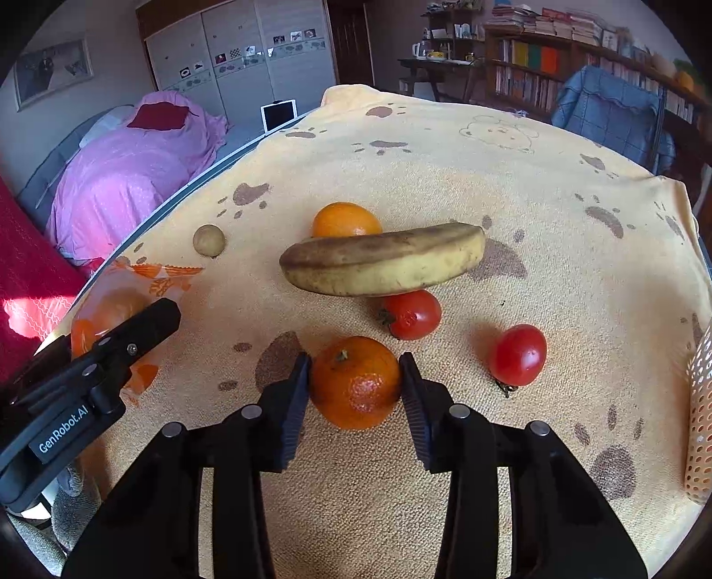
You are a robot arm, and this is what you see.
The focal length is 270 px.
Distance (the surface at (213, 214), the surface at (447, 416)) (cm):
26.7
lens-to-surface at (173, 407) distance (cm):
12.5
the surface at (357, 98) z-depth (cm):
38.7
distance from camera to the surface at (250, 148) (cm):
37.8
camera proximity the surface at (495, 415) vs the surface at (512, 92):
surface at (495, 415)
